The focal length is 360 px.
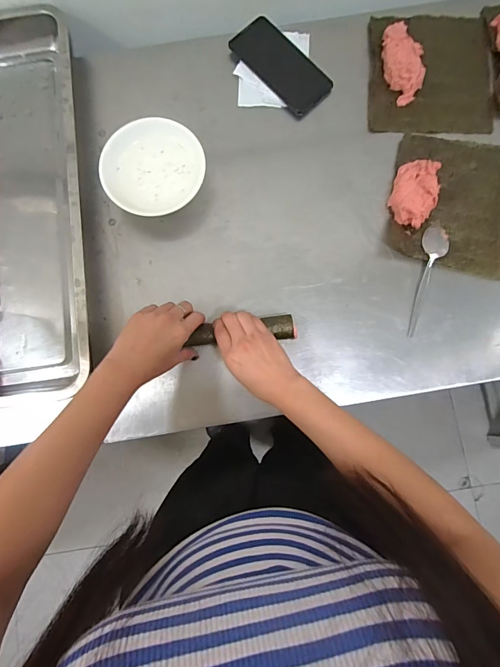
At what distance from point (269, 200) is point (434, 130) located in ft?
0.889

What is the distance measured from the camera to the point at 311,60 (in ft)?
1.773

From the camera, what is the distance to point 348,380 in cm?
50.4

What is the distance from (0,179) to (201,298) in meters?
0.371

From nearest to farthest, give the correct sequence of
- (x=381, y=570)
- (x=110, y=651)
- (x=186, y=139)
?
1. (x=110, y=651)
2. (x=381, y=570)
3. (x=186, y=139)

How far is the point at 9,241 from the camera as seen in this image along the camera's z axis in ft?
1.724

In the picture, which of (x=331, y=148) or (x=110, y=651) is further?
(x=331, y=148)

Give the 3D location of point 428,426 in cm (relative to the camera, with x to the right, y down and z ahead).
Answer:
(60.7, 31.3, 124.2)

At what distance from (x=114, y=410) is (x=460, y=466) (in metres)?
1.289

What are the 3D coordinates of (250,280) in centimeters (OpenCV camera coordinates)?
(0.1, -7.7, 51.0)

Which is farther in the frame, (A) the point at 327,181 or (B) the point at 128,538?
(A) the point at 327,181

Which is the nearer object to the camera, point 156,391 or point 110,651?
point 110,651

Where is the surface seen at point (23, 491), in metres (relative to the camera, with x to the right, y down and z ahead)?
(-0.183, 0.126, 0.290)

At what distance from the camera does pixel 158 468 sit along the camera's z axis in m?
1.256

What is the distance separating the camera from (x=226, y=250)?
1.696 feet

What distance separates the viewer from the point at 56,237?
20.24 inches

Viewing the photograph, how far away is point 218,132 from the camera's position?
53.6cm

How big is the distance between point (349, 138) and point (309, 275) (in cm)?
22.8

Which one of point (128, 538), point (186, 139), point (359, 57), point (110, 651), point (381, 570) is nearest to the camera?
point (110, 651)

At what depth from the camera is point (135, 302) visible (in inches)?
19.98

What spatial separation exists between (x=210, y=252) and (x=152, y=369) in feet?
0.662

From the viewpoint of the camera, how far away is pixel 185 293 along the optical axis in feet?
1.672
